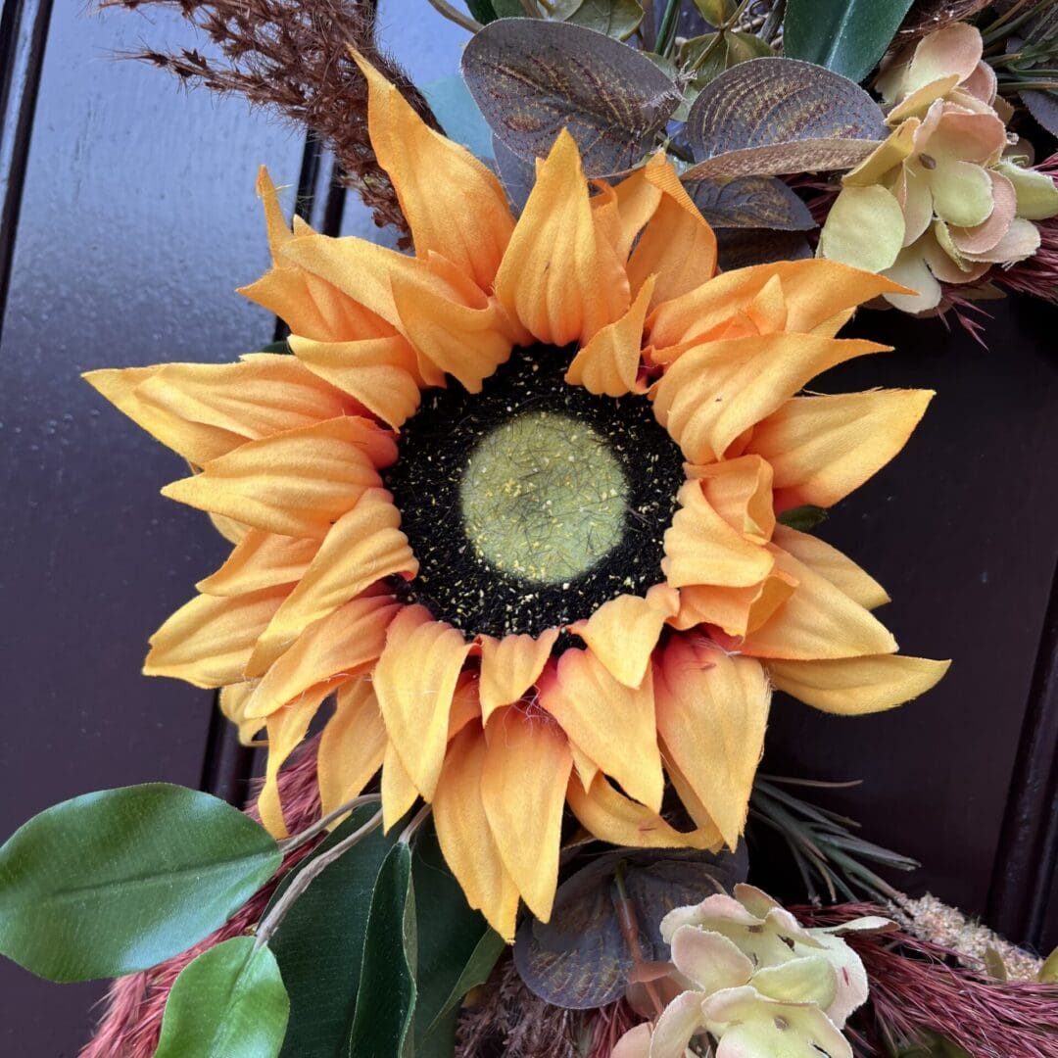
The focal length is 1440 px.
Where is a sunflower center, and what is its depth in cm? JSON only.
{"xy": [533, 498], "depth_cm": 28.1}
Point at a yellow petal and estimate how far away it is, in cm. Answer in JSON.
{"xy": [438, 185], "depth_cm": 25.5}
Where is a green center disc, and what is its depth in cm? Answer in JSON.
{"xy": [544, 499], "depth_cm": 28.1}
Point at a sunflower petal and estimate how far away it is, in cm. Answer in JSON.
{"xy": [287, 479], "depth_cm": 25.9}
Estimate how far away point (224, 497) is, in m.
0.256
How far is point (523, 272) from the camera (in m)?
0.255
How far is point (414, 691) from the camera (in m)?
0.254
